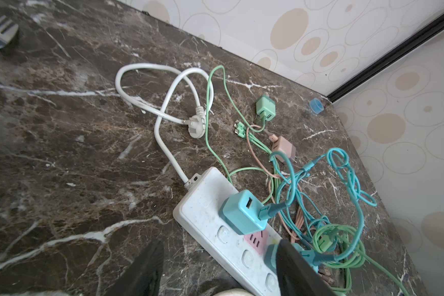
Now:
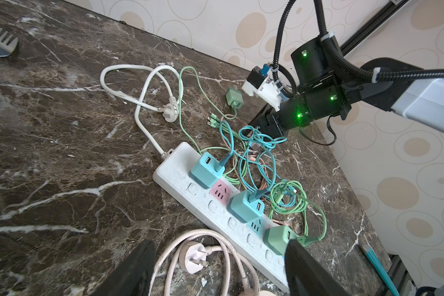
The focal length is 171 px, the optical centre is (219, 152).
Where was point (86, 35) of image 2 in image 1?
[103, 25]
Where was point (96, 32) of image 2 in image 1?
[114, 22]
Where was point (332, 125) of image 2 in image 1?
[369, 143]
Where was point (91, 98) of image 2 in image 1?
[103, 105]
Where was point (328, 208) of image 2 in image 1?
[368, 247]
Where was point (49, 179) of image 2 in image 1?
[38, 220]
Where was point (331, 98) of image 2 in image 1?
moved
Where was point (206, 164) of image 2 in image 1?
[247, 208]
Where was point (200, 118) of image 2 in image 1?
[228, 132]
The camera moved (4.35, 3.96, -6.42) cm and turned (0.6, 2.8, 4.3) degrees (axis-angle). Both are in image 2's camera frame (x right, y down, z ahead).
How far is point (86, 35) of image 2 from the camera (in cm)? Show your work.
Same point in image 1: (103, 25)
Lens distortion: small, but non-square pixels can throw off triangulation
Depth ≈ 32.9 cm
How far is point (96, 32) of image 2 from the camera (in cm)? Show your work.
Same point in image 1: (114, 22)
Lens distortion: small, but non-square pixels can throw off triangulation
Depth ≈ 34.4 cm
